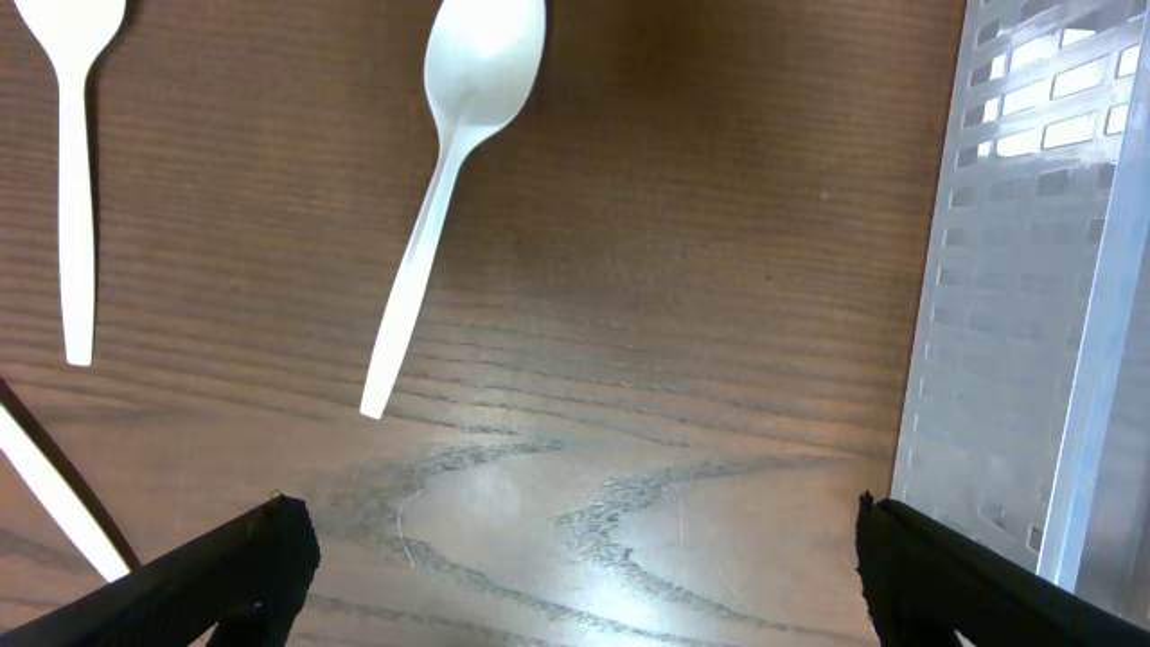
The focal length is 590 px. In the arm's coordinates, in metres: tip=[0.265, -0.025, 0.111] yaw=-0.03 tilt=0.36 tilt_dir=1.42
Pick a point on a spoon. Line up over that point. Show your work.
Spoon: at (486, 44)
Where the gripper would land: (561, 380)
Error right in the image ~ -0.027 m
Error up in the image ~ 0.118 m
Image right, in the arm's axes = (cos(yaw), sin(yaw)) = (cos(-0.03), sin(-0.03)) = (1.000, -0.030)
Image up, in the arm's axes = (-sin(yaw), cos(yaw)) = (0.030, 1.000)
Move = error right * image right + error up * image up = -0.027 * (1.000, -0.030) + 0.118 * (0.030, 1.000) = (-0.023, 0.119) m
New position = tip + move = (0.265, -0.025) + (-0.023, 0.119) = (0.242, 0.094) m
Distance to move = sqrt((-0.023)**2 + 0.119**2) = 0.121 m
Lined up already (within 0.02 m)? 0.121 >= 0.02, so no
